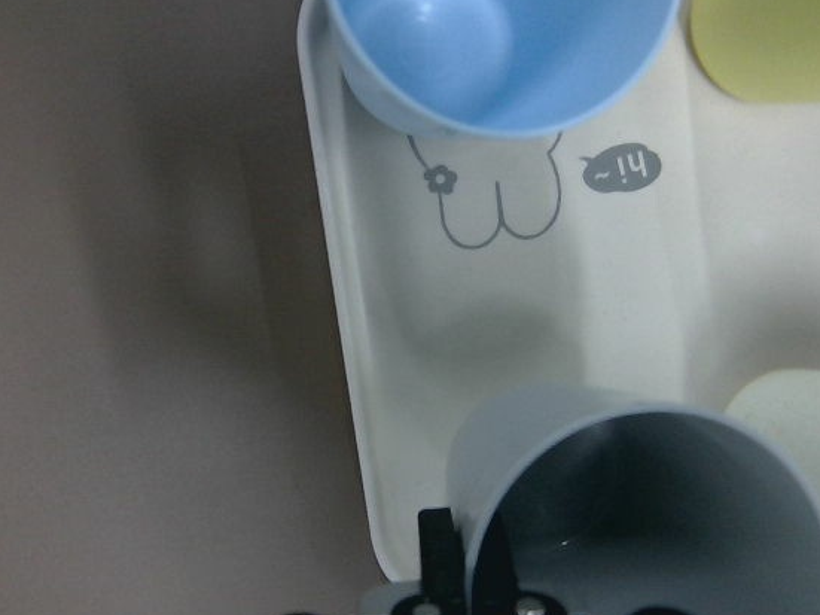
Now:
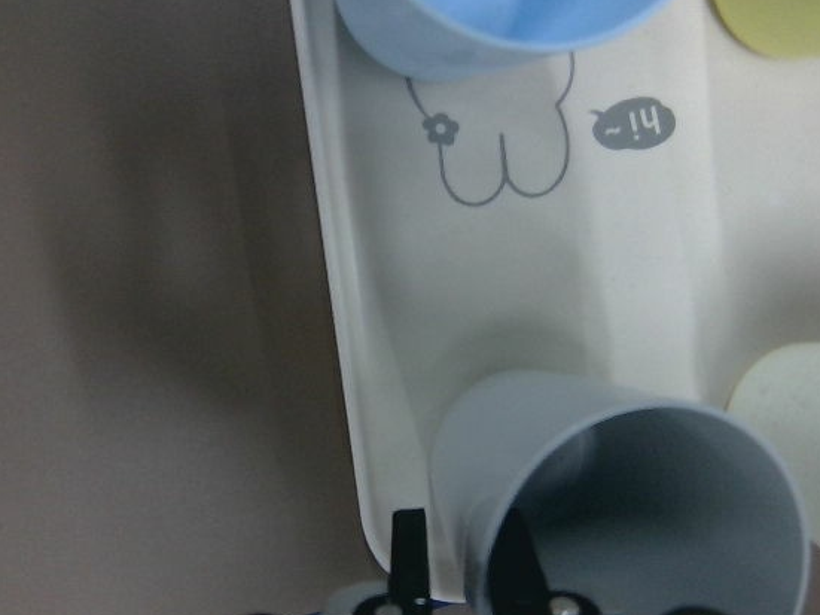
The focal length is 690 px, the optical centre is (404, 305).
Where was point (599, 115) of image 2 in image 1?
[588, 161]
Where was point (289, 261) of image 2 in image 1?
[304, 302]
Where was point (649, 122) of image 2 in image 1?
[636, 166]
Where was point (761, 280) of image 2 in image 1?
[747, 310]
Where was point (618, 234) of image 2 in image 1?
[609, 270]
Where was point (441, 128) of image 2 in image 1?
[440, 179]
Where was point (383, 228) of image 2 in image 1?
[389, 271]
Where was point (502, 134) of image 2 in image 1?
[497, 182]
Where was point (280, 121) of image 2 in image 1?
[294, 176]
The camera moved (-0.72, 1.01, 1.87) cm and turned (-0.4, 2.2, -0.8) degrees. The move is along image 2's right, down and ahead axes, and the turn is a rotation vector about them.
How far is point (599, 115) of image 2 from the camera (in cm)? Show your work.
Same point in image 1: (588, 161)
Lens distortion: small
Without the rotation = (588, 161) rotated by (0.4, -2.2, 0.8) degrees = (562, 160)
Parallax in y = 160 - 115 = 45 px
Pixels from centre = 160 - 305 = -145 px
Depth = (focal length * move down - pixels from centre * move ahead) / parallax = (690 * 1.01 - (-145) * 1.87) / 45 = (696.9 - (-271.15)) / 45 = 968.05 / 45 = 21.5 cm
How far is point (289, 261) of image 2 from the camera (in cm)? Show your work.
Same point in image 1: (304, 302)
Lens distortion: small
Without the rotation = (304, 302) rotated by (0.4, -2.2, 0.8) degrees = (277, 296)
Parallax in y = 296 - 261 = 35 px
Pixels from centre = 296 - 305 = -9 px
Depth = (focal length * move down - pixels from centre * move ahead) / parallax = (690 * 1.01 - (-9) * 1.87) / 35 = (696.9 - (-16.83)) / 35 = 713.73 / 35 = 20.4 cm
